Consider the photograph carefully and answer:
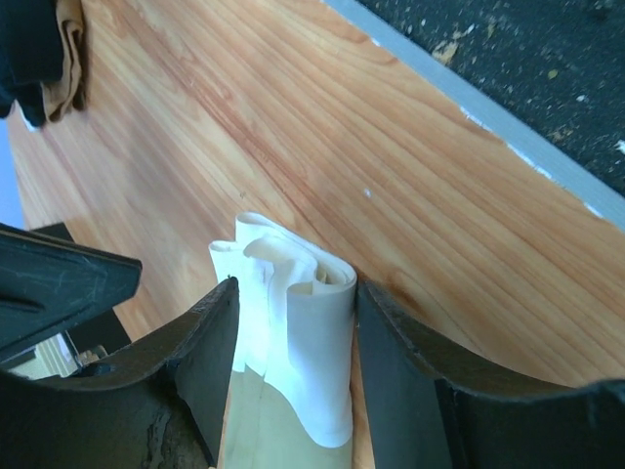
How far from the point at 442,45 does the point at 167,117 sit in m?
0.147

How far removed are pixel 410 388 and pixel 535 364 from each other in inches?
2.24

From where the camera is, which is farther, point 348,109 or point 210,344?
point 348,109

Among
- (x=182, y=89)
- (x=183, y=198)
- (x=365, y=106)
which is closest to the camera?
(x=365, y=106)

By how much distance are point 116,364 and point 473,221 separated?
0.093 metres

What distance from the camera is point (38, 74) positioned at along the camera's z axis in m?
0.269

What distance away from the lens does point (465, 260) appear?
12.0 centimetres

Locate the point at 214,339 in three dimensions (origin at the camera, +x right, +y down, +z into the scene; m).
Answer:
(-0.023, 0.025, 0.099)

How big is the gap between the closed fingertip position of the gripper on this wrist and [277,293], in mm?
18

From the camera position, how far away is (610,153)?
106 mm

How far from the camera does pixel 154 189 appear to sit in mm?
258

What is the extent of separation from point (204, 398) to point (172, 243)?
0.188m

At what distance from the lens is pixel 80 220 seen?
1.315 ft

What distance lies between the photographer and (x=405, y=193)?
0.128 meters

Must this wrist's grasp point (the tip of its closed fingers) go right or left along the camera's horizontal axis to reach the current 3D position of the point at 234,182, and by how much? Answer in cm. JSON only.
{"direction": "left", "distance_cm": 3.0}

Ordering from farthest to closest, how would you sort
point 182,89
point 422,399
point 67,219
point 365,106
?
point 67,219
point 182,89
point 365,106
point 422,399

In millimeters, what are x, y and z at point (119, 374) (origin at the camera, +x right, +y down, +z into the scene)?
(-32, 23, 68)

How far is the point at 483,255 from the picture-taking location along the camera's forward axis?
11.6 centimetres

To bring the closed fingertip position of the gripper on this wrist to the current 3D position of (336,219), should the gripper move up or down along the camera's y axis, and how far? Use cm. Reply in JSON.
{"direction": "up", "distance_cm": 2.4}

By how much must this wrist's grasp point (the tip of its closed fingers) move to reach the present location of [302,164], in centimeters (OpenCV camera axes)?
(0.1, -4.5, 0.8)

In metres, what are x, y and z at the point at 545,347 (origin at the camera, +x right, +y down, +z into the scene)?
(0.061, 0.030, 0.111)

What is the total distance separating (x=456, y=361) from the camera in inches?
3.20

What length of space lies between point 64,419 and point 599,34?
0.128 meters

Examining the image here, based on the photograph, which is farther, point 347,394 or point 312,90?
point 347,394

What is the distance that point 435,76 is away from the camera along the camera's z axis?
0.380 ft

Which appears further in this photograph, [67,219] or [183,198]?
[67,219]

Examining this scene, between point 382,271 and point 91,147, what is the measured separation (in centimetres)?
27.2
